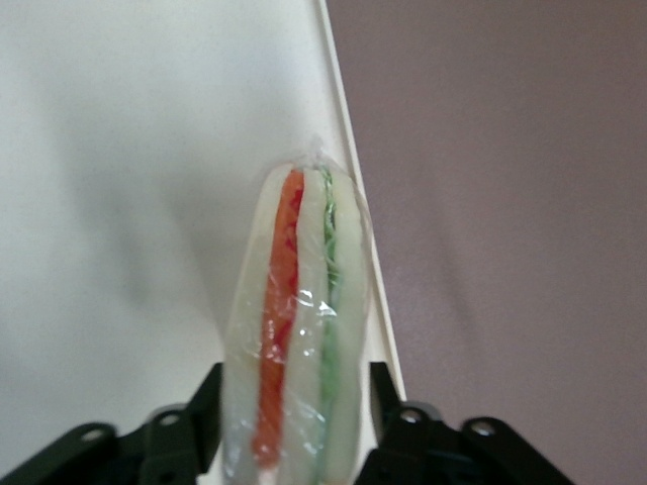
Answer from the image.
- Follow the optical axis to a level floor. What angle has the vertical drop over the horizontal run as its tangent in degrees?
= 86
